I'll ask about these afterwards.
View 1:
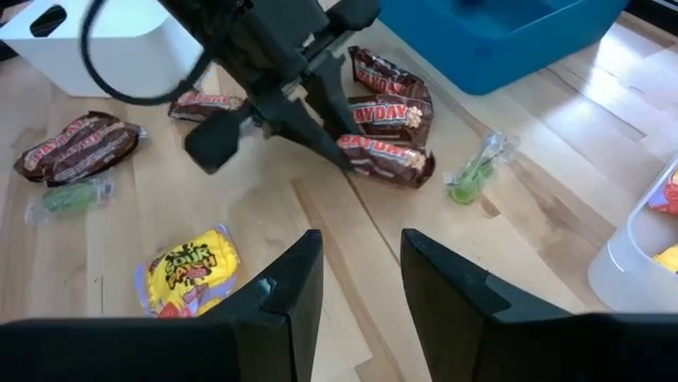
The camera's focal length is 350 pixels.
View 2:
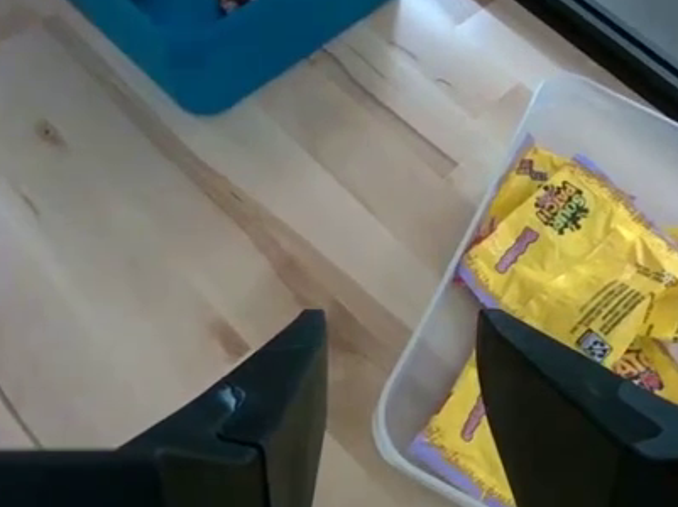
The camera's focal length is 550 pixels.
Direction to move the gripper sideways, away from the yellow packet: left.
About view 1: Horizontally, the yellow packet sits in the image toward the left.
